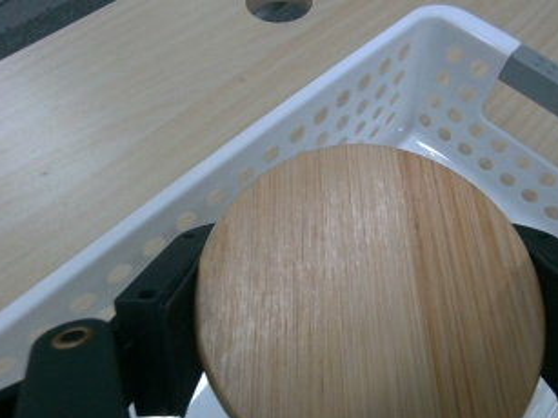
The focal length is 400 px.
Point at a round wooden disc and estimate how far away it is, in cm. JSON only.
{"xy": [371, 311], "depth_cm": 6.5}
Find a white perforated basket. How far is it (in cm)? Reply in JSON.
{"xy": [400, 95], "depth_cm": 21.2}
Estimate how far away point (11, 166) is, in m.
0.22
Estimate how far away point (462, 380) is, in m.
0.06
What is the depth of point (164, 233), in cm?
13.7
